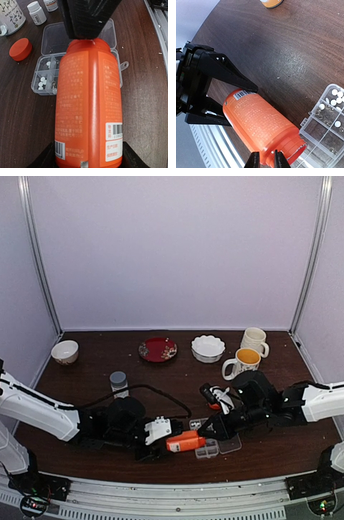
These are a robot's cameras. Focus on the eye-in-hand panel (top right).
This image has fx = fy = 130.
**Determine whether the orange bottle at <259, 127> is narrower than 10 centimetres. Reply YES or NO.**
YES

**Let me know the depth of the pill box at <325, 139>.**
14.5 centimetres

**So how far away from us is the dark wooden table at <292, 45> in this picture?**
20.9 centimetres

